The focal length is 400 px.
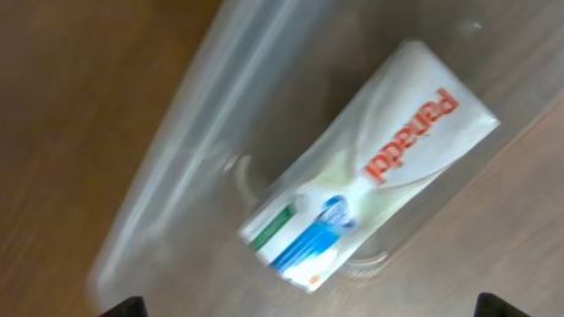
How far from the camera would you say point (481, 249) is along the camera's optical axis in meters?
0.205

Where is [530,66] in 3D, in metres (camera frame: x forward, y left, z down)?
(0.167, -0.110, -0.041)

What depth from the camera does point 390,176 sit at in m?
0.160

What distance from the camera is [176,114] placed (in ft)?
0.711

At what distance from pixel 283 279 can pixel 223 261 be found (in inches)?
1.56

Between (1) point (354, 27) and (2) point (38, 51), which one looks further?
(2) point (38, 51)

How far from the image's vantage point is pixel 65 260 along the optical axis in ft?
0.911

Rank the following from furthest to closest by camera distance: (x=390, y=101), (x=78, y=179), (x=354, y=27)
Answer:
(x=78, y=179) > (x=354, y=27) > (x=390, y=101)

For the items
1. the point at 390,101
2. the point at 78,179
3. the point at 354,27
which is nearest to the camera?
the point at 390,101

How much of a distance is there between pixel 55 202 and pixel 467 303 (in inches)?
10.28

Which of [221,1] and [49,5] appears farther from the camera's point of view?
[49,5]

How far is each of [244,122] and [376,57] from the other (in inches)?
2.89

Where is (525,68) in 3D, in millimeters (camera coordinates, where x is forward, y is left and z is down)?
(168, -108, -40)

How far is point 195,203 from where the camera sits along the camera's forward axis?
23.6cm

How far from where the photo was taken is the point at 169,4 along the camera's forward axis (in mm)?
196

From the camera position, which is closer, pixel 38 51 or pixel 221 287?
pixel 38 51

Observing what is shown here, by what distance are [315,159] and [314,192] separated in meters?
0.014

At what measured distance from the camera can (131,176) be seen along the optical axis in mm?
239

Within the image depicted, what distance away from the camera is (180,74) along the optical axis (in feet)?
0.681

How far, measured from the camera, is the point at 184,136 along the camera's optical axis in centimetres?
22.1

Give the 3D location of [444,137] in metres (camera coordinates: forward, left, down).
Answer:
(0.151, -0.064, -0.008)

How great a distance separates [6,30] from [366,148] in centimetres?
19.9

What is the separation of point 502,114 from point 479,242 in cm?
7.1
